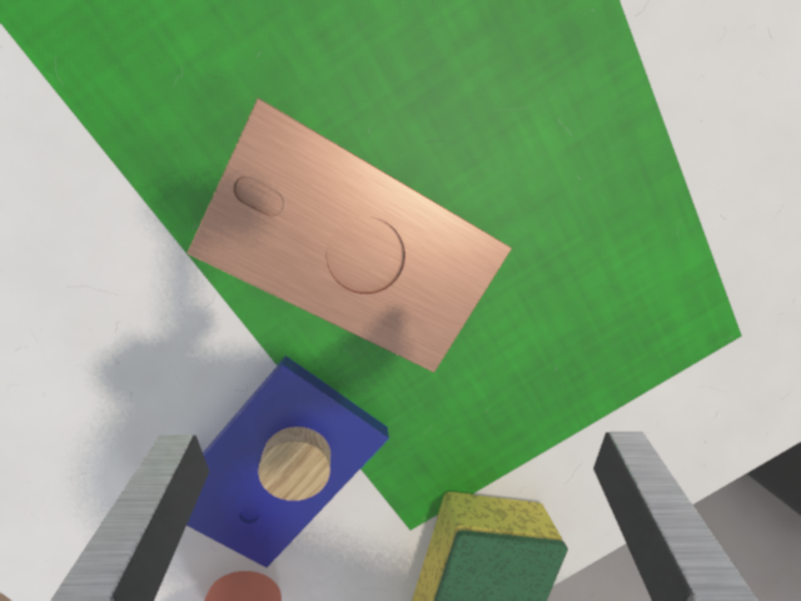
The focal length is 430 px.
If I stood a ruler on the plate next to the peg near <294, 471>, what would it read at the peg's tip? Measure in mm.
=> about 14 millimeters
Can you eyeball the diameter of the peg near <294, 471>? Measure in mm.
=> about 39 millimeters
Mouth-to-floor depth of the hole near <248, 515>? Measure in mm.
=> about 3 millimeters
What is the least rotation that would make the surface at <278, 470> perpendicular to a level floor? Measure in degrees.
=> about 90°
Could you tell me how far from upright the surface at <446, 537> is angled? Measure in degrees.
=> about 1°
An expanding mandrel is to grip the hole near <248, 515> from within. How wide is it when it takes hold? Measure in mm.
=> about 12 millimeters
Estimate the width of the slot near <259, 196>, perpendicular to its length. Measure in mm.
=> about 13 millimeters
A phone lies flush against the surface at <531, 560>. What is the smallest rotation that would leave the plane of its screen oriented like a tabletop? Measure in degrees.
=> about 0°
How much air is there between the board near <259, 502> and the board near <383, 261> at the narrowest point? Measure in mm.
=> about 36 millimeters
